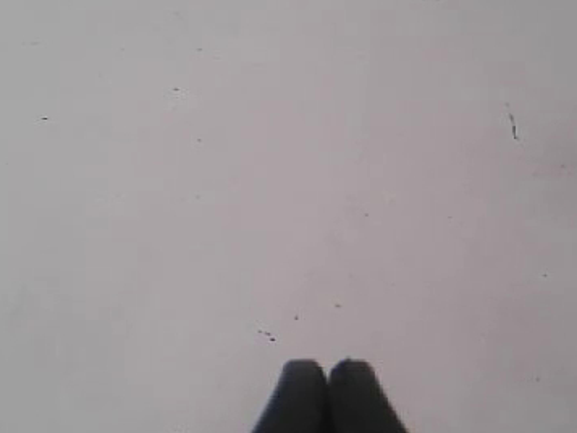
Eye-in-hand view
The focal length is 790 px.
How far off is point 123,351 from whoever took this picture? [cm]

approx. 32.2cm

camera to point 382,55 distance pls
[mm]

approx. 546mm

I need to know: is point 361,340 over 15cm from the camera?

yes

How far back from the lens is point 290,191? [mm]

approx. 414mm

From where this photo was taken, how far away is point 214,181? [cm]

approx. 41.7cm

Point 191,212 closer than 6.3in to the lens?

no

